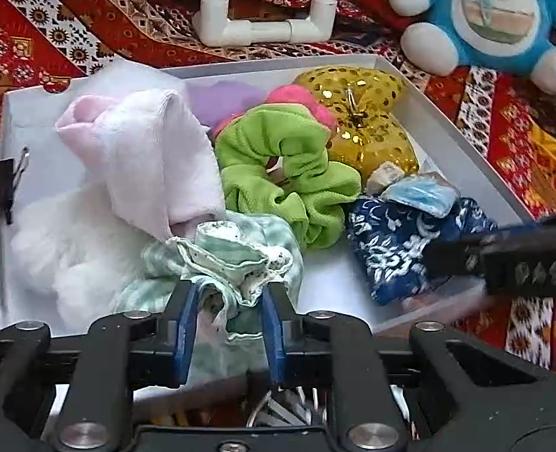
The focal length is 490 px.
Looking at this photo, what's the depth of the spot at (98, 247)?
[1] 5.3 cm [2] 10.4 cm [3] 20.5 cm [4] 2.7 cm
3
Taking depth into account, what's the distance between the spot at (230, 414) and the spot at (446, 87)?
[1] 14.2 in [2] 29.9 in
1
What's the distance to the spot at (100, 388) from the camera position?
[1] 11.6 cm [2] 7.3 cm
2
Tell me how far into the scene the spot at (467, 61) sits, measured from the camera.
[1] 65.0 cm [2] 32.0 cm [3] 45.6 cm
3
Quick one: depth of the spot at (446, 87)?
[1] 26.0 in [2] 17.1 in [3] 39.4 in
2
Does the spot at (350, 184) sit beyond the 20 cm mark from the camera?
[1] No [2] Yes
2
